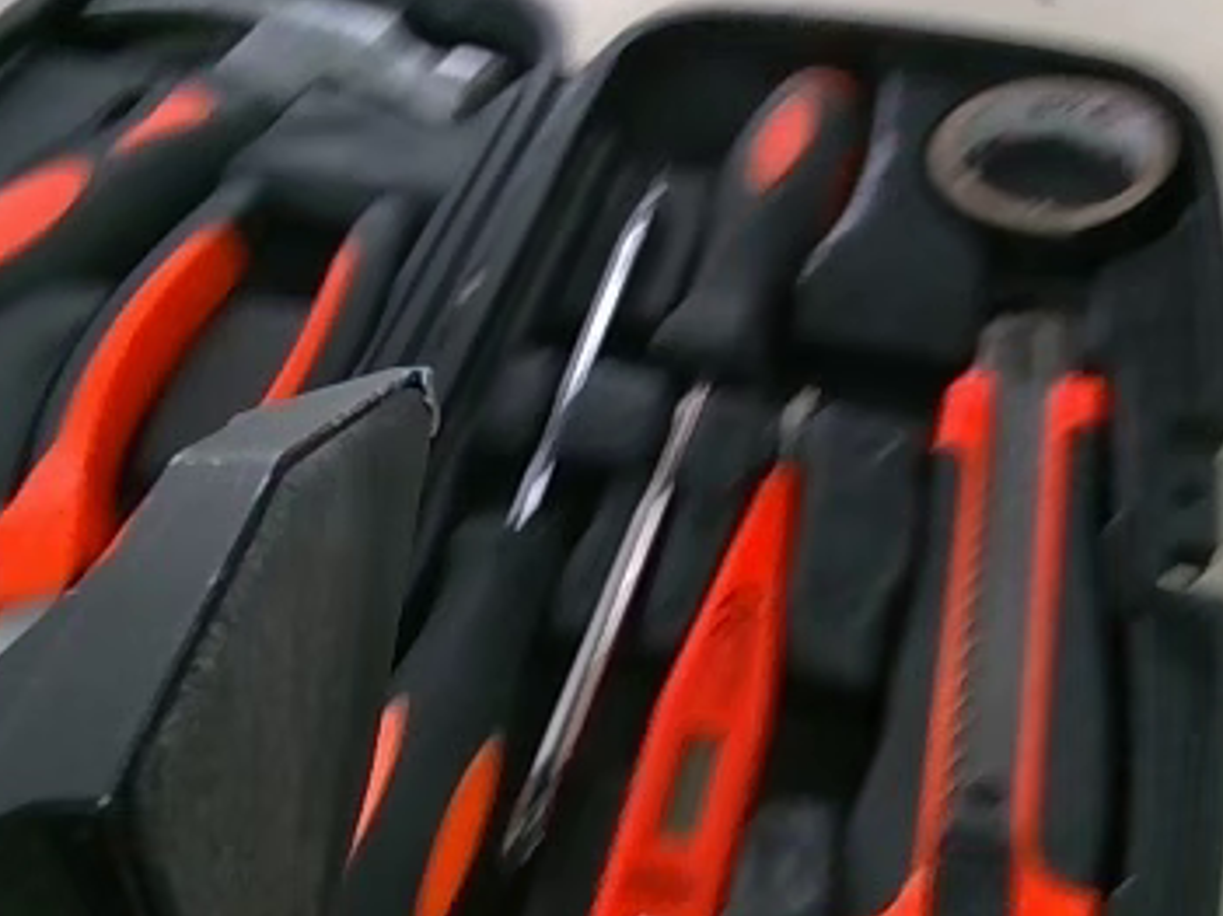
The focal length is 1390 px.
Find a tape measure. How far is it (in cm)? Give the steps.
Position in the image: (1053, 152)
Edges: (927, 157), (1179, 157)
Size in pixels = 1179 − 927 = 252 px
Actual size ≈ 5.3 cm
Distance = focal length × actual size / size in pixels = 1390 × 5.3 / 252 = 29.2 cm
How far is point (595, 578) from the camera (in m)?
0.231
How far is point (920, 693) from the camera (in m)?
0.213
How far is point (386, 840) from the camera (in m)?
0.194
